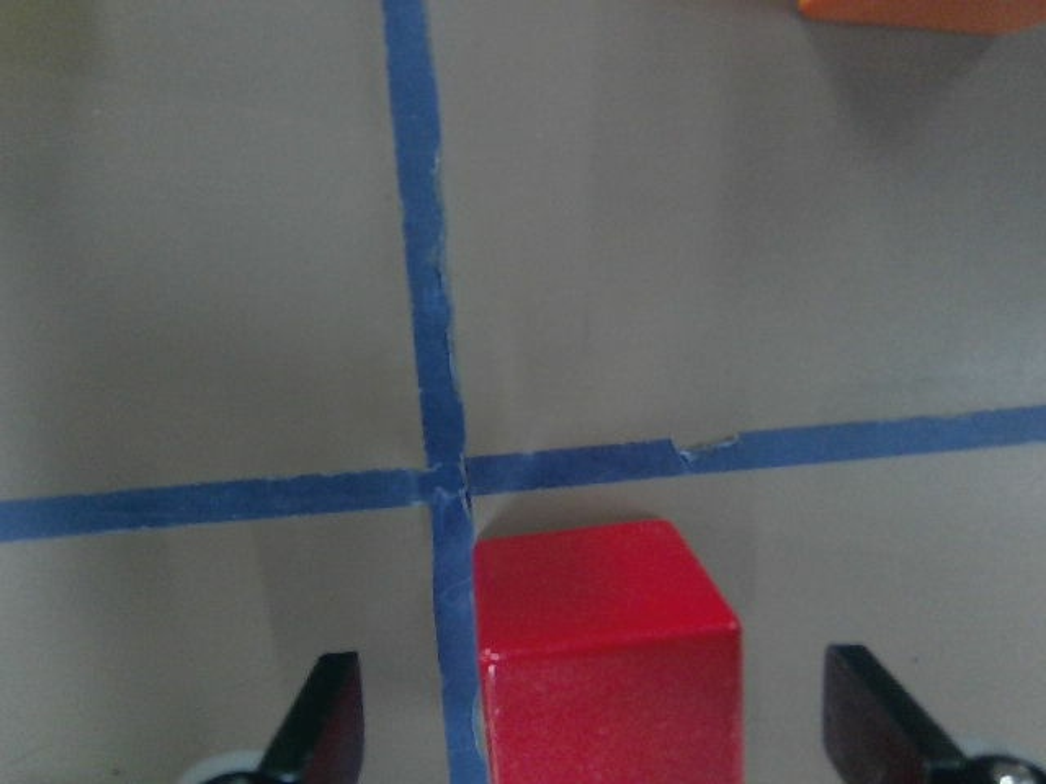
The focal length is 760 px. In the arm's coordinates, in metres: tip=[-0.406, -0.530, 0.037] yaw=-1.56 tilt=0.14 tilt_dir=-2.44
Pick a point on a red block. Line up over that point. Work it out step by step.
Red block: pixel (612, 637)
Spot straight below the gripper: (586, 665)
Gap right in the image ≈ 0.002 m
Gap up in the image ≈ 0.016 m
Image right, in the arm's axes = (cos(yaw), sin(yaw)) = (cos(-1.56), sin(-1.56)) = (0.011, -1.000)
Image up, in the arm's axes = (-sin(yaw), cos(yaw)) = (1.000, 0.011)
Move = gap right × image right + gap up × image up = 0.002 × (0.011, -1.000) + 0.016 × (1.000, 0.011) = (0.016, -0.002) m
Goal = tip + move = (-0.406, -0.530) + (0.016, -0.002) = (-0.390, -0.532) m
Distance to move = √(0.016² + (-0.002)²) = 0.016 m
Already lined up (within 0.02 m)? 0.016 < 0.02, so yes
